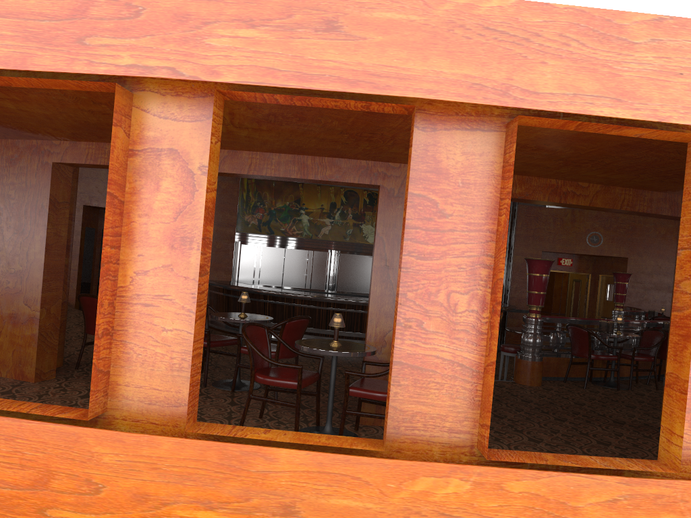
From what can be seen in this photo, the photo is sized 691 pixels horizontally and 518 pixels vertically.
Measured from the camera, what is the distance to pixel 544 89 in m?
2.42

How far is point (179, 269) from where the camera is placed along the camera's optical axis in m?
2.67

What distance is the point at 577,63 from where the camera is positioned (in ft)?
7.96

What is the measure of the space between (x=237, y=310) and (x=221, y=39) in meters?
10.6

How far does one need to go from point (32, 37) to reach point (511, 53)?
78.2 inches

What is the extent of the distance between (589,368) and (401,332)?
5.99 metres

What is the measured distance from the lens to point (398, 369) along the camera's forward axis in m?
2.64

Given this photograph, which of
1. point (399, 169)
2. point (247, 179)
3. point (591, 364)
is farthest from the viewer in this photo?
point (247, 179)

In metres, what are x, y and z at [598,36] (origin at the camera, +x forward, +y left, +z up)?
(2.43, -1.03, 0.94)

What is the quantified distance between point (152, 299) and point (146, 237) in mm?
277

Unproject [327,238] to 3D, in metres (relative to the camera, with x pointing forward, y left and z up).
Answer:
(14.55, 0.43, 0.70)

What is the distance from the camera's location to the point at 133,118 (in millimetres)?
2686

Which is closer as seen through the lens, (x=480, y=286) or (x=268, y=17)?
(x=268, y=17)

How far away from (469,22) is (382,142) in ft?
6.19

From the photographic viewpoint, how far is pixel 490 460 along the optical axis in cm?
265

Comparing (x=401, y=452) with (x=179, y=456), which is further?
(x=401, y=452)

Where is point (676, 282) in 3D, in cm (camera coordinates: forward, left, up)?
(268, -148, -7)

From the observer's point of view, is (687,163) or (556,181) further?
(556,181)

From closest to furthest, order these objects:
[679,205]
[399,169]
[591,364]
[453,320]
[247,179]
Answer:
[453,320] → [399,169] → [679,205] → [591,364] → [247,179]

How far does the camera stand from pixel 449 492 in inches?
95.9

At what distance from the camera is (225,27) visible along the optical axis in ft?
7.98

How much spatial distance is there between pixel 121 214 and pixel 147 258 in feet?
0.75

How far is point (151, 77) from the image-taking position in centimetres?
268
